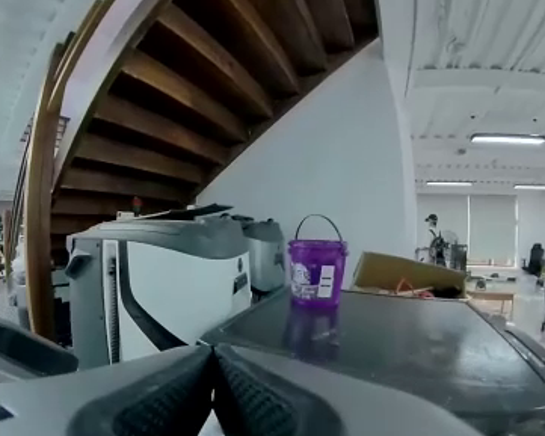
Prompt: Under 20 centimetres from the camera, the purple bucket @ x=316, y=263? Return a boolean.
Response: False

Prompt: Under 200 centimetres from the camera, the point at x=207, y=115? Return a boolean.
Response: True

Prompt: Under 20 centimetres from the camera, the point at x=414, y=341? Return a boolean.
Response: False

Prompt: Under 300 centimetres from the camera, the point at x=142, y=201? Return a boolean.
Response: True

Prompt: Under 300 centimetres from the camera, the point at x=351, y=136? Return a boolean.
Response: True

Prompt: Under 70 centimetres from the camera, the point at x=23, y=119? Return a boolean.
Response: False

